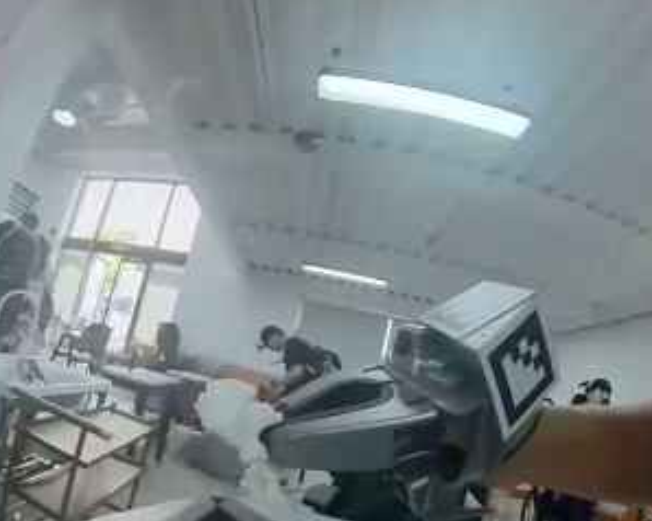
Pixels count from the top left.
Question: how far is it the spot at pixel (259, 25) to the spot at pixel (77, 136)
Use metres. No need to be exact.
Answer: 5.5 metres

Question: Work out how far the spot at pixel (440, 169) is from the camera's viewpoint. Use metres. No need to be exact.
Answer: 2.9 metres

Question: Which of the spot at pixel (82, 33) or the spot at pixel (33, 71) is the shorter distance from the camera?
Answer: the spot at pixel (33, 71)

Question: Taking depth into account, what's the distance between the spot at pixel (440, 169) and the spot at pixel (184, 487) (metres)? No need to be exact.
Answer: 3.4 metres

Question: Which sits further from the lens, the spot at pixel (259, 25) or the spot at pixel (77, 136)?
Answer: the spot at pixel (77, 136)

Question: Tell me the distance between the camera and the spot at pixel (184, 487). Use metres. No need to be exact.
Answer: 2.0 metres

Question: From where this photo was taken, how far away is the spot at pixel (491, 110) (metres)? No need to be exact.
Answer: 1.8 metres

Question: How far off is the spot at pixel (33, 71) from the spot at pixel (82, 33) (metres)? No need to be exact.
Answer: 0.4 metres

